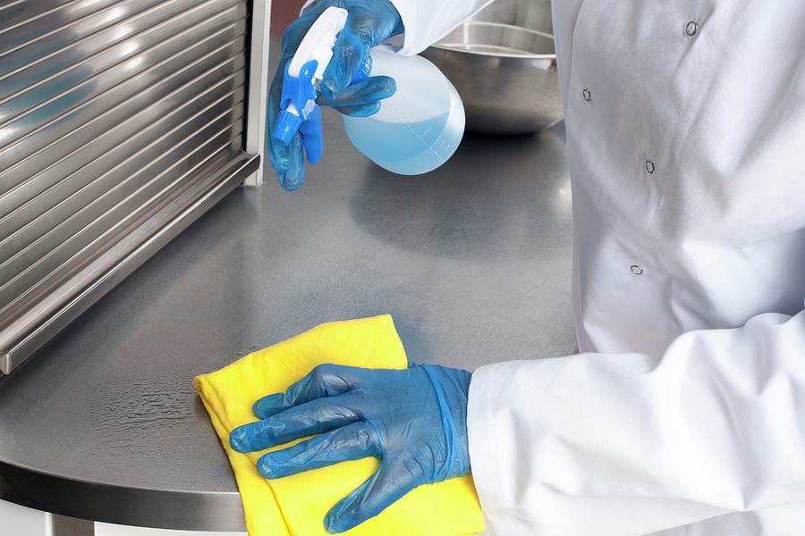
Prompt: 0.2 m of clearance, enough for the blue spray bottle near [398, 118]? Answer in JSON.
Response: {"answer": true}

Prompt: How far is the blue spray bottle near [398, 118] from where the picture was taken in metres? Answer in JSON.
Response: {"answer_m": 1.23}

